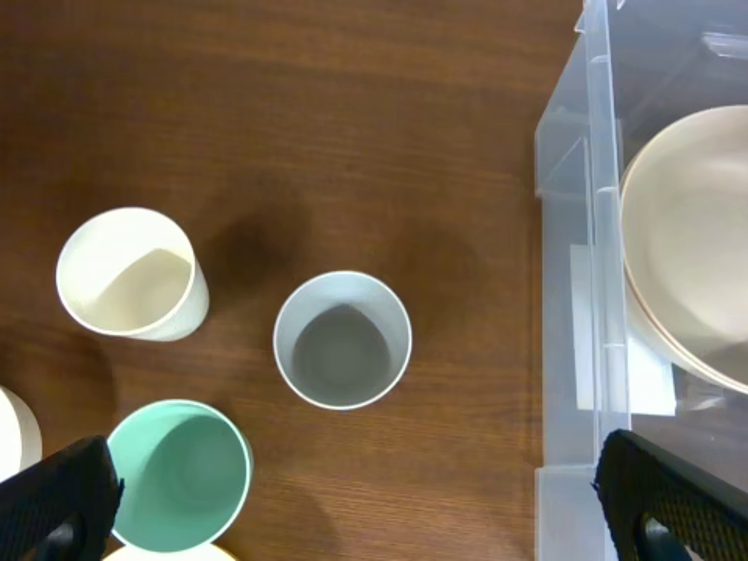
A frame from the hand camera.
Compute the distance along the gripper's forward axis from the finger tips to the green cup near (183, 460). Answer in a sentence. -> The axial distance from the jaws to the green cup near (183, 460) is 17.6 centimetres.
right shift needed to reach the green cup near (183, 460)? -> Nope.
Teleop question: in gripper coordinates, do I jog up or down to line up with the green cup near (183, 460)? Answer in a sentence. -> In the tool frame, pointing straight at the green cup near (183, 460) requires the gripper to move down.
